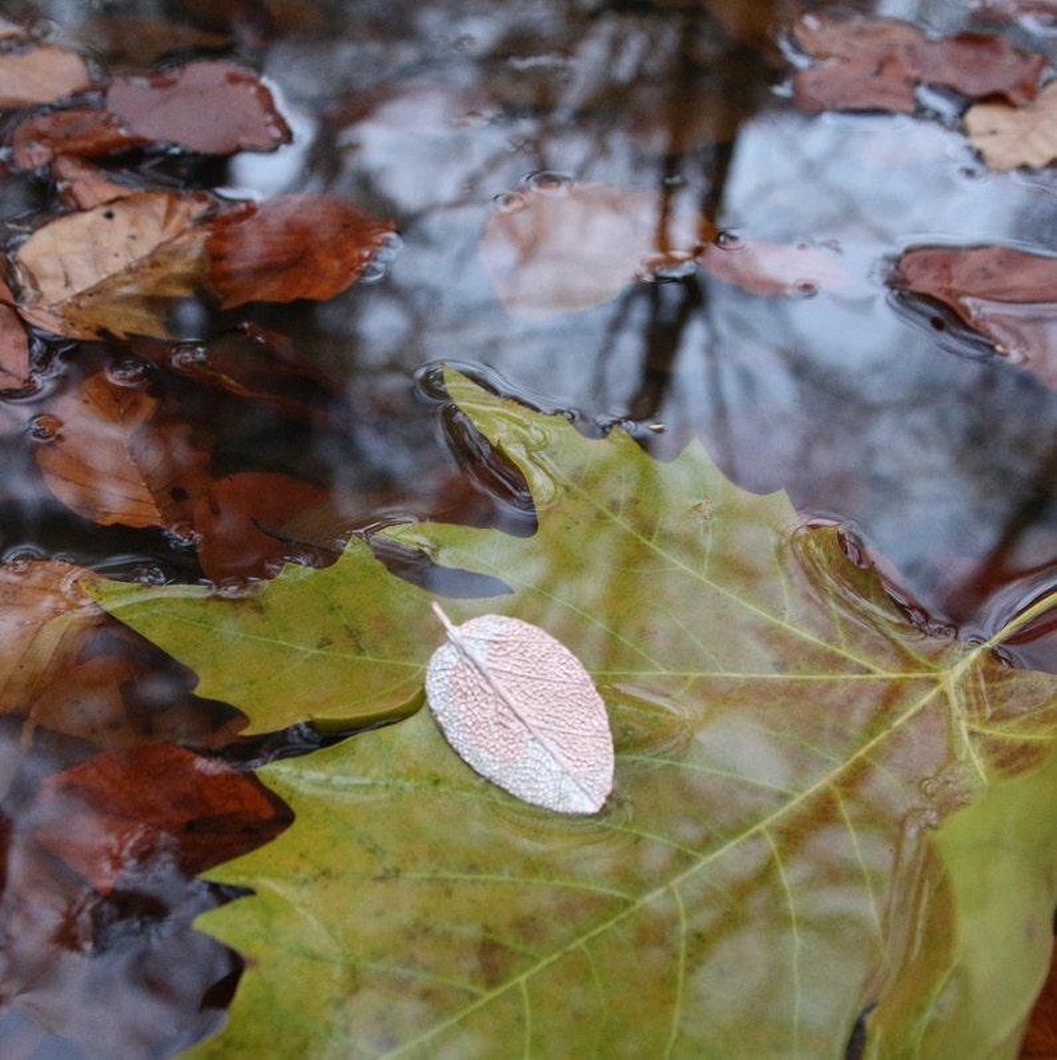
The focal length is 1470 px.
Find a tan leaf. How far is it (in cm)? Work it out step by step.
Location: (578, 245)
Edges: (482, 264), (708, 224)
Span in the image = √((708 - 482)² + (264 - 224)²) = 230 px
True span ≈ 6.3 cm
Depth = focal length · true span / span in the image = 1470 · 6.3 / 230 = 40.3 cm
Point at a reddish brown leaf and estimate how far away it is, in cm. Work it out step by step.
Location: (151, 814)
Edges: (31, 822), (284, 808)
Span in the image = √((284 - 31)² + (822 - 808)²) = 253 px
True span ≈ 5.0 cm
Depth = focal length · true span / span in the image = 1470 · 5.0 / 253 = 29.1 cm
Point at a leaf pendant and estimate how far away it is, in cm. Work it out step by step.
Location: (522, 713)
Edges: (434, 603), (602, 803)
Span in the image = √((602 - 434)² + (803 - 603)²) = 261 px
True span ≈ 5.0 cm
Depth = focal length · true span / span in the image = 1470 · 5.0 / 261 = 28.2 cm
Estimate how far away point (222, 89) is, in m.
0.45
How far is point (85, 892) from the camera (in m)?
0.29
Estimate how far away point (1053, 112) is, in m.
0.46
